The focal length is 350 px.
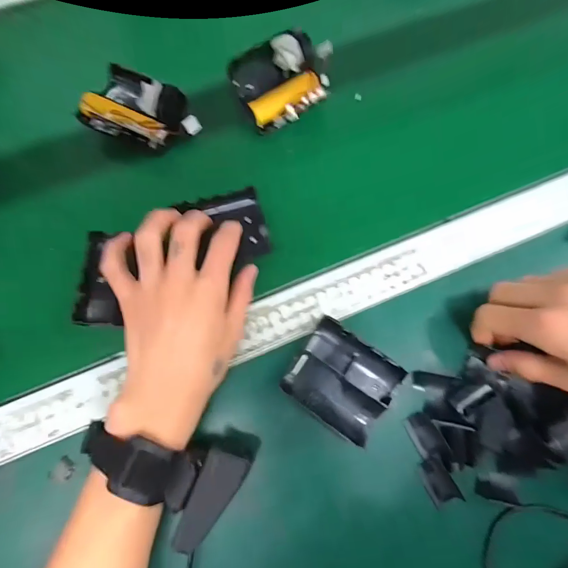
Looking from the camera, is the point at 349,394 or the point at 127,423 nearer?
the point at 127,423

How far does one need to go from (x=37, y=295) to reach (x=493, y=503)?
518 mm

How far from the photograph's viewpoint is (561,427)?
0.278 metres

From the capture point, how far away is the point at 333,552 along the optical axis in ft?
0.970

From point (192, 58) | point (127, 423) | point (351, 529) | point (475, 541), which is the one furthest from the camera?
point (192, 58)

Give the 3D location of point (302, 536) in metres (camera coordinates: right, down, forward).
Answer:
(0.015, 0.214, 0.300)

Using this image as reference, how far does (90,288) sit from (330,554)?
297mm

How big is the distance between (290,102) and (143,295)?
8.95 inches

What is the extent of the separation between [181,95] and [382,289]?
260mm

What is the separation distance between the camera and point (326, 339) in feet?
0.922

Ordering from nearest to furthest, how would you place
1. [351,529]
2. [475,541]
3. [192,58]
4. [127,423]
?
[127,423]
[475,541]
[351,529]
[192,58]

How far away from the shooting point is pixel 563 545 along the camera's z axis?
26.1 centimetres

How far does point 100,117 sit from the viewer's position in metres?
0.315

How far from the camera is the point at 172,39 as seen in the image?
2.029 feet

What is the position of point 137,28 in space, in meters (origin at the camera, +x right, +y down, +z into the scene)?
(-0.242, -0.424, 0.586)

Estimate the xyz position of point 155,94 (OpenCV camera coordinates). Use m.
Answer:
(-0.117, -0.173, 0.323)

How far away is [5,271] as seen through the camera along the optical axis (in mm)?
402

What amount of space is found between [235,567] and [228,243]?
0.837 feet

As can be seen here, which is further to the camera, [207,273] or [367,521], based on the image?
[367,521]

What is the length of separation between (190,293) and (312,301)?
0.363 ft

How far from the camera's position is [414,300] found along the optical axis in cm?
34.0

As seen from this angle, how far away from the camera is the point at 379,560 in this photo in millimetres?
290

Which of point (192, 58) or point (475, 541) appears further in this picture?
point (192, 58)
